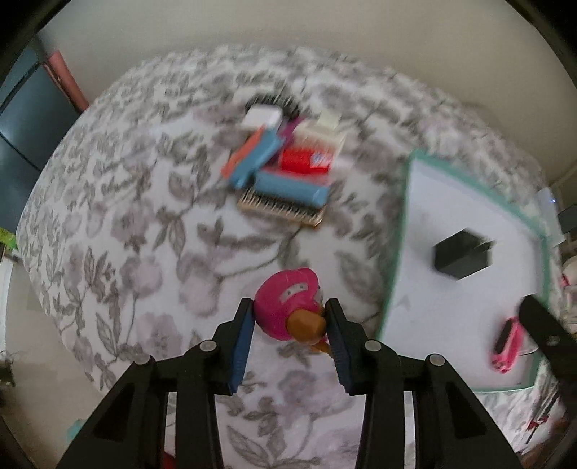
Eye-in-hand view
<question>How much extra depth does the red bottle seen at [305, 161] have over the surface at [299, 305] in cm? No need to be exact. Number only.</question>
<answer>11</answer>
<question>Give the depth of the surface at [420, 334] relative to the camera. [cm] No need to be exact. Number only.</question>
<answer>17</answer>
<question>Depth of the surface at [289, 82] from the viewer in cm? No need to be exact. Number only.</question>
<answer>28</answer>
<question>How far would I have to move to get from the surface at [398, 198] to the red bottle seen at [305, 161] in a straight line in cm? No need to be exact. Number only.</question>
<answer>11</answer>
